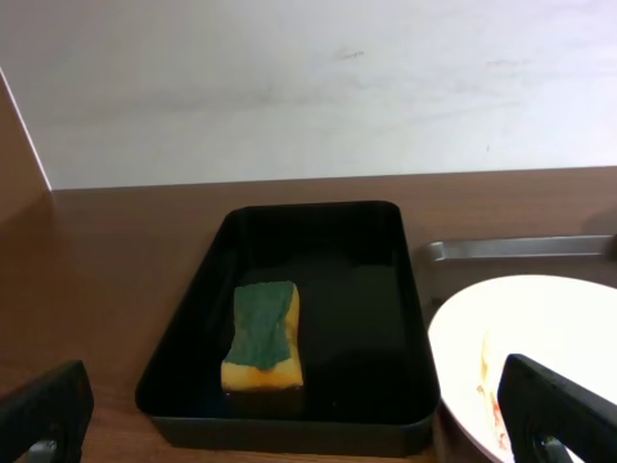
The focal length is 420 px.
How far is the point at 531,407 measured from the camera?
3.30 inches

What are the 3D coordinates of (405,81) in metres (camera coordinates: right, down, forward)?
(0.125, -0.194, 0.543)

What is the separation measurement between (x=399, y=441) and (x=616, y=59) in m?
0.529

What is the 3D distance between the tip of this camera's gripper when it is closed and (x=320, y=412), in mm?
206

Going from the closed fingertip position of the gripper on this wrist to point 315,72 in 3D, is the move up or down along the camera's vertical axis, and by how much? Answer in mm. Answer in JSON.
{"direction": "up", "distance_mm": 243}

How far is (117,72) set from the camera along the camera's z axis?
0.576 meters

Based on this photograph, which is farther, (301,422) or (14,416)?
(301,422)

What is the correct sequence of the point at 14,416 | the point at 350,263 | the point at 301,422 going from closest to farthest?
the point at 14,416, the point at 301,422, the point at 350,263

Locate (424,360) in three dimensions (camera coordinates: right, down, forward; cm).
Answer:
(7.4, 8.2, 26.6)

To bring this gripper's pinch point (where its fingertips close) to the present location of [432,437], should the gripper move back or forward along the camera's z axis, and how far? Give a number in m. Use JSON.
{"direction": "forward", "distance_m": 0.155}

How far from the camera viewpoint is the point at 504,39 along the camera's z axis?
1.660 feet

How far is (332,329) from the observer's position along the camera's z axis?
0.347 meters

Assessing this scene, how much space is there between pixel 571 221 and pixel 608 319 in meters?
0.169

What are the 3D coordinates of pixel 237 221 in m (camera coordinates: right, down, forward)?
(-0.078, -0.010, 0.452)

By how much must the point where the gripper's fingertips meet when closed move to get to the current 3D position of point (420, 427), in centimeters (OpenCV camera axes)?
(6.3, 7.0, 12.6)

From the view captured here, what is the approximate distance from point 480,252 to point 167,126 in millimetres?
459

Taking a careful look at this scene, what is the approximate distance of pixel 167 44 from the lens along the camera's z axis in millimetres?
550

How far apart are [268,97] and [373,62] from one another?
0.147 m

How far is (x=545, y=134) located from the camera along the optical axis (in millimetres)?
556

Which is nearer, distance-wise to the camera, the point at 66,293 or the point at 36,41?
the point at 66,293

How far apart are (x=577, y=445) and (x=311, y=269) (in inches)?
14.14

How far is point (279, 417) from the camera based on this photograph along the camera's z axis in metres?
0.281

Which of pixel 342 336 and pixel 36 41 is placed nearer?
pixel 342 336

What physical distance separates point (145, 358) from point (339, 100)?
1.311 ft

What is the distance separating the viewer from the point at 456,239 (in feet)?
1.365

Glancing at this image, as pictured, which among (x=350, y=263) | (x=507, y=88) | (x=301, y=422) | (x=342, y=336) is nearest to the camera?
(x=301, y=422)

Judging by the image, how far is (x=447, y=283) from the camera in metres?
0.381
